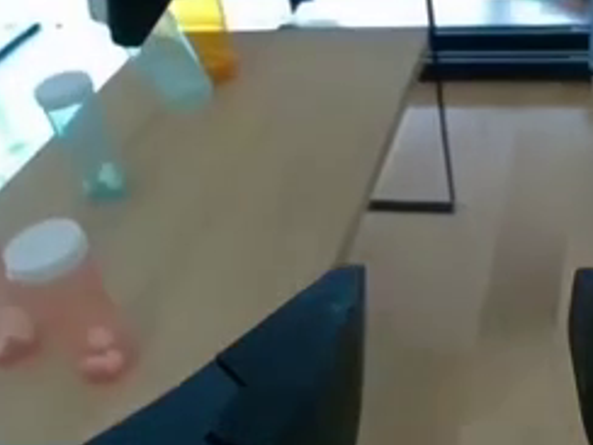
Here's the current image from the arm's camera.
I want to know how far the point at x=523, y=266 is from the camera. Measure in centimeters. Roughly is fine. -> 52 centimeters
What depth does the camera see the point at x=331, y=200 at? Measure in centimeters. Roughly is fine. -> 38 centimeters
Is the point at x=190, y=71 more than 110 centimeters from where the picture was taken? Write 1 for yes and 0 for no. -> 0
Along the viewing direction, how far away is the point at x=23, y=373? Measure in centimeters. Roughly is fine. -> 34 centimeters
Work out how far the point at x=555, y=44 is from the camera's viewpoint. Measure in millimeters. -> 722 millimeters
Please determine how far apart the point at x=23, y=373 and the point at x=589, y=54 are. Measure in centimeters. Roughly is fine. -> 54 centimeters
